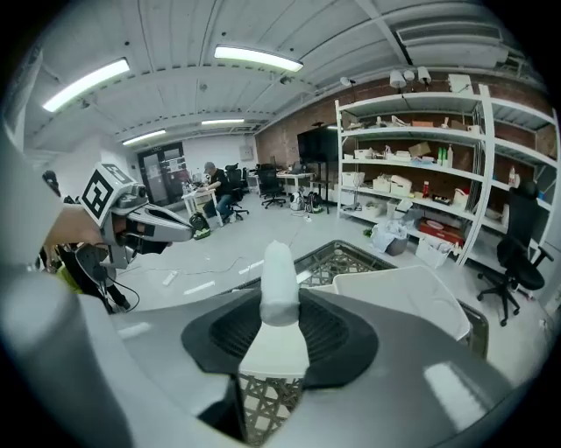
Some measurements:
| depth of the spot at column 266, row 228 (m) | 2.2 |
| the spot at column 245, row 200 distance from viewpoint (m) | 4.3 |
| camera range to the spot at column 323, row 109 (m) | 2.3 |
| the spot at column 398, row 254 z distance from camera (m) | 1.2 |
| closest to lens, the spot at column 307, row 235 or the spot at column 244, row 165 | spot at column 307, row 235 |
